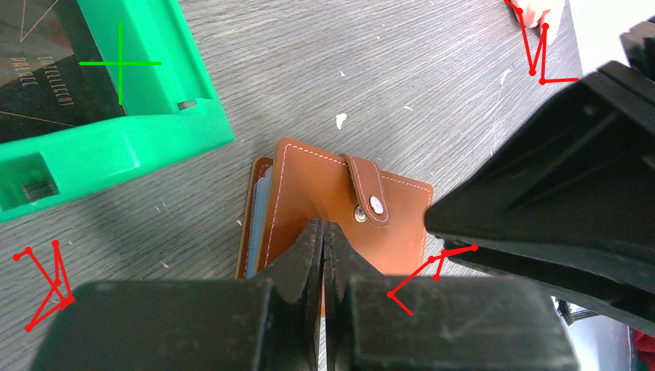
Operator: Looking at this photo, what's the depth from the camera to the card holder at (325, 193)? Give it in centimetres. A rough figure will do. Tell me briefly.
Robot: 15 cm from the camera.
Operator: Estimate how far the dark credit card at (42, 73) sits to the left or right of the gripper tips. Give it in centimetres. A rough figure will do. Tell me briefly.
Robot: 8 cm to the left, approximately.
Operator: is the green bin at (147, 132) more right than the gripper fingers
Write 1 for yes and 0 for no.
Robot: 0
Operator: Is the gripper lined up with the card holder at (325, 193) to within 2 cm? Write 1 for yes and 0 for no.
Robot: 1
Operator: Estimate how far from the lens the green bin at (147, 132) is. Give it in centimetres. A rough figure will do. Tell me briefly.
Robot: 6 cm, roughly.
